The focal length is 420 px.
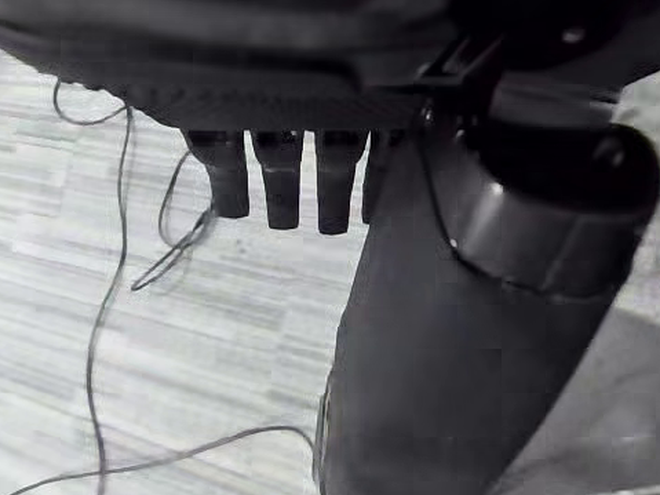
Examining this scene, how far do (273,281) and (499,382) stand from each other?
609 millimetres

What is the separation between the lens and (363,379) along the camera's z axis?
0.094m

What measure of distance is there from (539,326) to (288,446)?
2.078 feet

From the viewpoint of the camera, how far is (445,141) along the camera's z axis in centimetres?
6.2

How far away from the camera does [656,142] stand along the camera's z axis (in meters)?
0.544

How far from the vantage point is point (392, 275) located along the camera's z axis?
79mm

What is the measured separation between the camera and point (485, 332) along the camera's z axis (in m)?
0.069

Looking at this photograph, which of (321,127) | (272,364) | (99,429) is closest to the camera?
(321,127)

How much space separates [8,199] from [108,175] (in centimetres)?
23.3

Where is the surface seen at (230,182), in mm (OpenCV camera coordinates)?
(-34, -22, 145)

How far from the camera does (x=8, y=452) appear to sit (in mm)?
758

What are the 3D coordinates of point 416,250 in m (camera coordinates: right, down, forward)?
(0.015, 0.000, 0.071)

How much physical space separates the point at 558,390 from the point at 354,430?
0.050 m

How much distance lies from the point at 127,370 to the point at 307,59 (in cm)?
78.2

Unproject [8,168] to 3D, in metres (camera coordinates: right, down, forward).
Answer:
(-0.642, -0.157, 0.861)

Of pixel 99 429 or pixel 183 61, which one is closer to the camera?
pixel 183 61

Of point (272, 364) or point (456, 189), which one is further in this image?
point (272, 364)

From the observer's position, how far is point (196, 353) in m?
0.688

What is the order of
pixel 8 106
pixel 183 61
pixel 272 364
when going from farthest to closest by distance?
pixel 8 106
pixel 272 364
pixel 183 61

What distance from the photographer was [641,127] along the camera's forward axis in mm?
554

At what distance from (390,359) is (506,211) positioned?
0.043 metres

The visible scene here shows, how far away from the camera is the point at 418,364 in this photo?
3.19 inches
